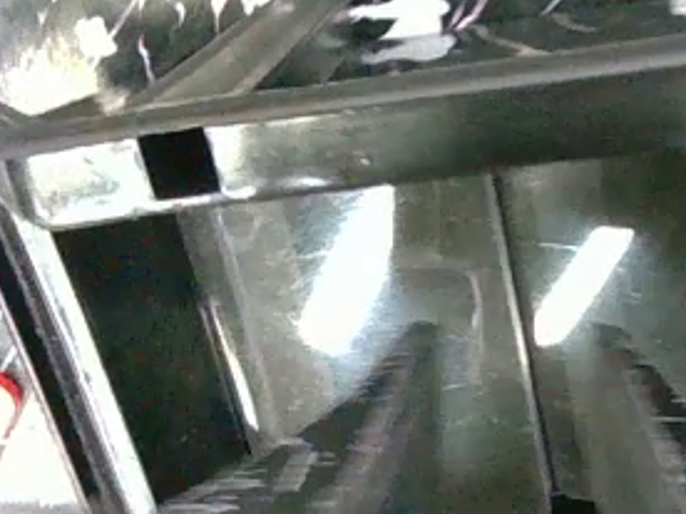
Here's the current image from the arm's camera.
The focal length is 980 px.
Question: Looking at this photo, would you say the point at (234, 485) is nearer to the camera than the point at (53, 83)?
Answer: yes

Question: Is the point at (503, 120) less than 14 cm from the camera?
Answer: yes

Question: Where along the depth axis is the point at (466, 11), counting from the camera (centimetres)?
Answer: 16.5 cm

